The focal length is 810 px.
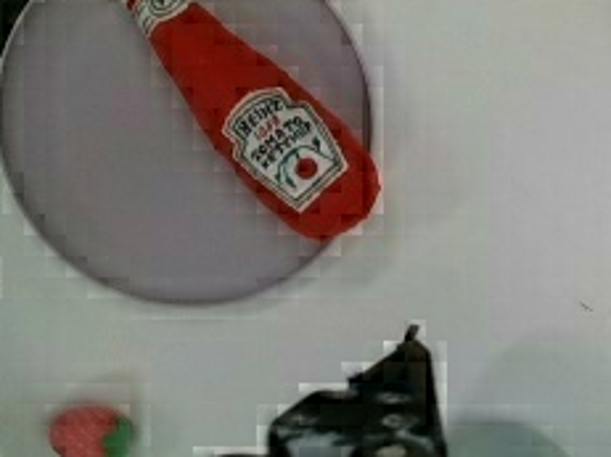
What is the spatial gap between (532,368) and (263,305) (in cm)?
18.4

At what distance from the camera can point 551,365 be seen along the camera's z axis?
0.529 meters

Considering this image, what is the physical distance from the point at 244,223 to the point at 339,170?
0.295 feet

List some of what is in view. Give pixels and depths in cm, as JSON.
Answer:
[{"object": "plate", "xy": [91, 183], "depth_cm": 53.7}]

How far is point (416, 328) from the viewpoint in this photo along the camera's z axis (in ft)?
1.760

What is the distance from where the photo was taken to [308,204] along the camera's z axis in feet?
1.566

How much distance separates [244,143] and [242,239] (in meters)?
0.081

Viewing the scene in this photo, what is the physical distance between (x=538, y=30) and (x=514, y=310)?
185 mm

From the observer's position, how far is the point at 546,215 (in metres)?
0.529

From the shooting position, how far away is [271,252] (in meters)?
0.536

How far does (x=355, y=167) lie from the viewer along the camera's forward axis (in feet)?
1.563

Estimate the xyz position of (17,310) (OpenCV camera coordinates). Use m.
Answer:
(-0.187, 0.053, 0.555)

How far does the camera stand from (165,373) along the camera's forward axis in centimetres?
55.2

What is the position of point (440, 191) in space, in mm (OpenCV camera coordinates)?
(89, -24, 532)

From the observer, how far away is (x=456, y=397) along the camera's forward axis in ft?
1.752
